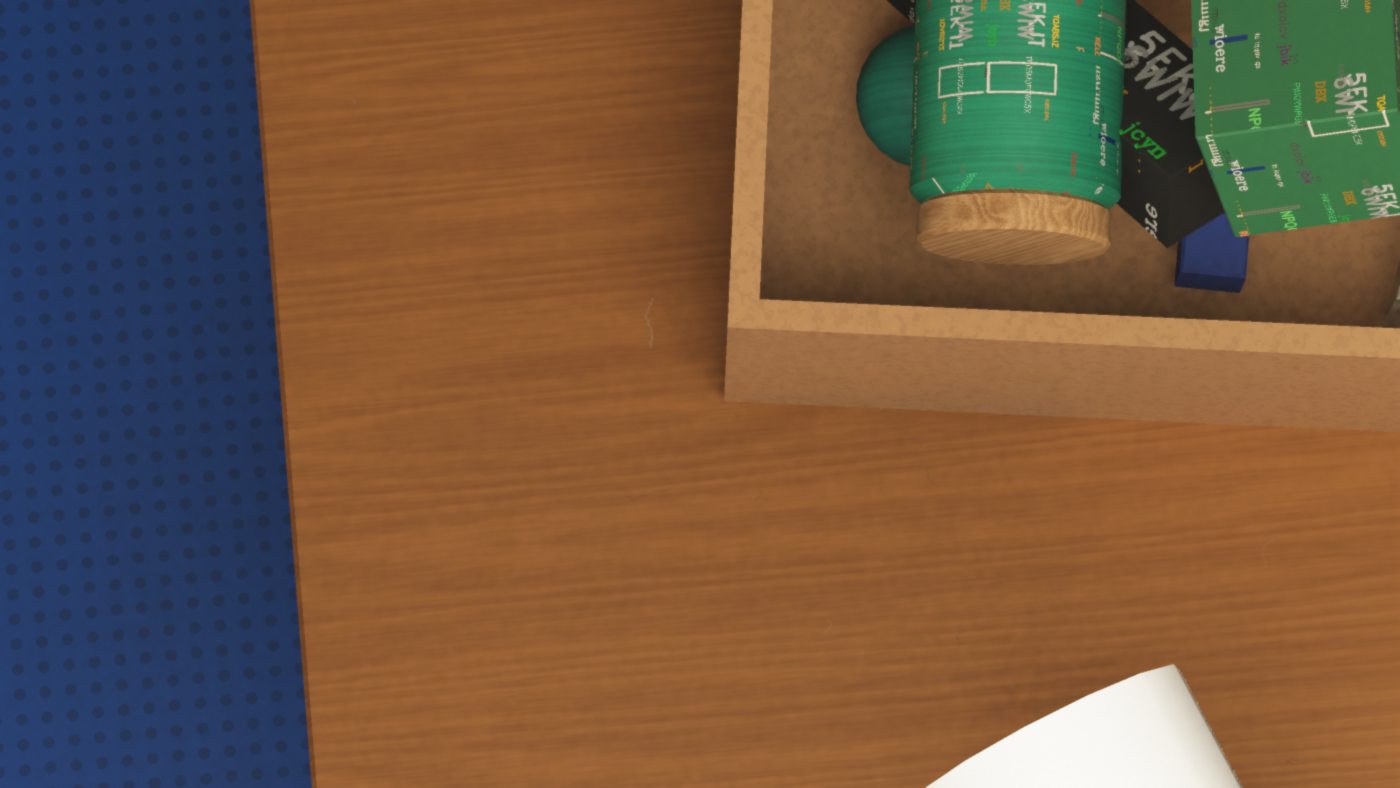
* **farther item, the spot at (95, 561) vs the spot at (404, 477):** The spot at (95, 561)
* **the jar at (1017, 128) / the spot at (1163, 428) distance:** 0.2 metres
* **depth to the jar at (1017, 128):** 1.9 metres
